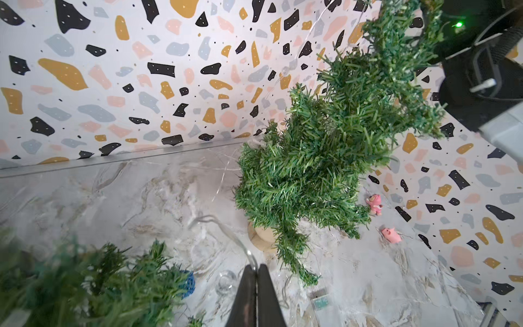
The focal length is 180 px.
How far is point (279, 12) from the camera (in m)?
0.42
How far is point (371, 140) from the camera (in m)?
0.18
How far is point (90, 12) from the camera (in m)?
0.28
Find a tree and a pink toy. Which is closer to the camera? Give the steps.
Tree: at (302, 172), depth: about 26.1 cm
Pink toy: at (374, 200), depth: about 59.5 cm
Depths: 26.1 < 59.5
Closer to the camera: tree
